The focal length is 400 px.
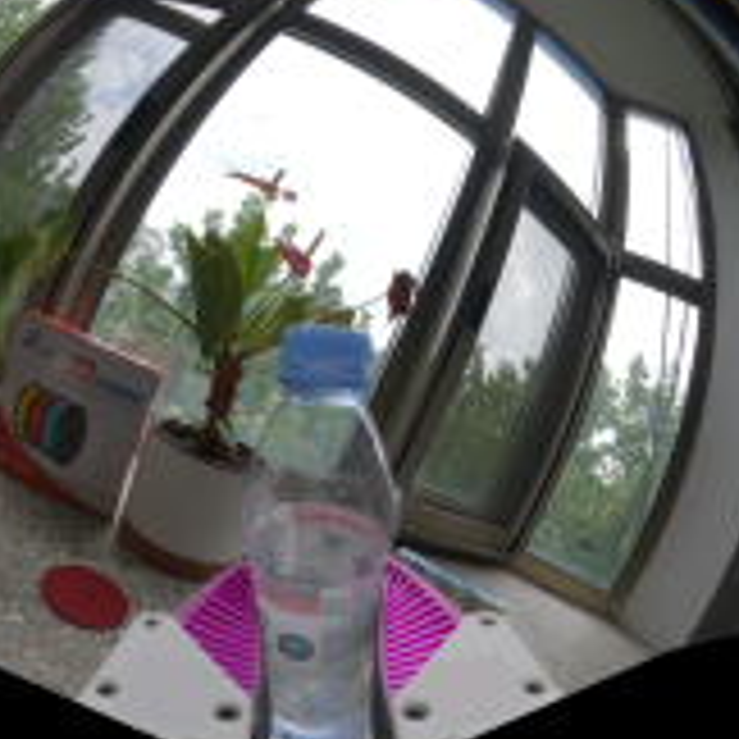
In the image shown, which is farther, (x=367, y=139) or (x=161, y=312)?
(x=367, y=139)

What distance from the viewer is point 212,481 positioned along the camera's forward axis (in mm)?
382

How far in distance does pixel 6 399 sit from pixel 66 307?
31.8cm

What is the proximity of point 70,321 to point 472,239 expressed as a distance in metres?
0.914

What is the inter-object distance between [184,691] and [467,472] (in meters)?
1.043

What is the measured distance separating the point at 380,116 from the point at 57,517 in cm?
106.8

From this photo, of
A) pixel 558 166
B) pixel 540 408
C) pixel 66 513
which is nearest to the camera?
pixel 66 513

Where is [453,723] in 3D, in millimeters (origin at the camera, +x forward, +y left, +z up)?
(54, -20, -69)

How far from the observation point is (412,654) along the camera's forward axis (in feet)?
0.267

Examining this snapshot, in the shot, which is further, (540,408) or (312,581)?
(540,408)

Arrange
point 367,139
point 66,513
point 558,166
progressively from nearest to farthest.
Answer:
point 66,513 → point 367,139 → point 558,166

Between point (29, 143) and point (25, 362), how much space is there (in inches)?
24.61

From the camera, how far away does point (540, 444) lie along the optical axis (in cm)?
110.8

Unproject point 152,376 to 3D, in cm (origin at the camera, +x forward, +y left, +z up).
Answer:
(41.4, 24.9, -0.4)

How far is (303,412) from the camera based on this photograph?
0.105 metres

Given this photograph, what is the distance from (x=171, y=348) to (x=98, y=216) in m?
0.313

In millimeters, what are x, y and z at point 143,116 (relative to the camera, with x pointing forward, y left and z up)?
(551, 402, 502)

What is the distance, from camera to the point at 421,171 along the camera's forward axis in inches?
36.85

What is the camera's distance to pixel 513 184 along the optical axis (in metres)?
0.918

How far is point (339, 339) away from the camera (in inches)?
4.12

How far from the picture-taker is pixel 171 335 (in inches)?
28.95

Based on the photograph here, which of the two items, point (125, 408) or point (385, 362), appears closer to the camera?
point (125, 408)

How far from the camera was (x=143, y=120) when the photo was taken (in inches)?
21.79
